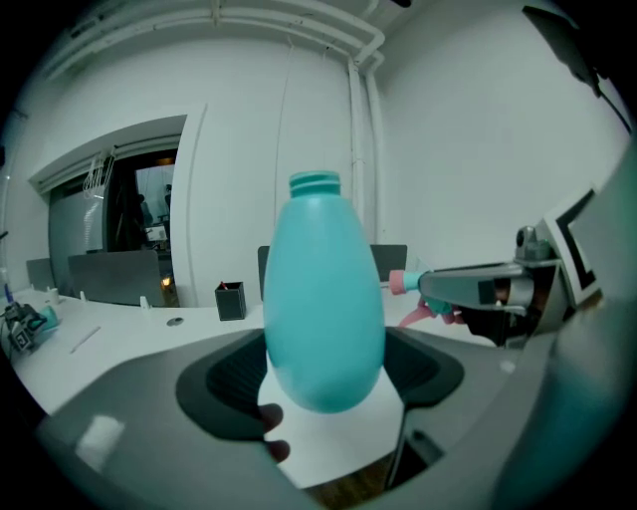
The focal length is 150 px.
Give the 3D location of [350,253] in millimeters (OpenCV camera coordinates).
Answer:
(12, 0, 60)

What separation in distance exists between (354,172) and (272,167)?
519mm

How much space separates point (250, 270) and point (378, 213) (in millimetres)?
896

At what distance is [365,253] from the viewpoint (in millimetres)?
65

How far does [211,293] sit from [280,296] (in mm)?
879

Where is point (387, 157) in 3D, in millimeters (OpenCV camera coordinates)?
(468, -675, 897)

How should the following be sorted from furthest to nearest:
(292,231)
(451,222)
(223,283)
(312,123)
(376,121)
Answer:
(376,121), (312,123), (451,222), (223,283), (292,231)

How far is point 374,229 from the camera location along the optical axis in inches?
41.00

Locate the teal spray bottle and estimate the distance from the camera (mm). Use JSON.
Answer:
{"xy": [322, 300], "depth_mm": 57}

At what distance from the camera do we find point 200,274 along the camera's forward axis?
0.662 metres

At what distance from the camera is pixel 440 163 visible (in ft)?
1.895

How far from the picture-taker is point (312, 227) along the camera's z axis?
0.059 m

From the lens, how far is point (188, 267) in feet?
2.029

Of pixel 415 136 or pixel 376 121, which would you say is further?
pixel 376 121

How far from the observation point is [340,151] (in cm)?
88.8

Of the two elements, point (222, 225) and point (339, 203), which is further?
point (222, 225)

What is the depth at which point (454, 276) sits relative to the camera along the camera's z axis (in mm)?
106

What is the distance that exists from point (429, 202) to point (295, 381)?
0.917 meters
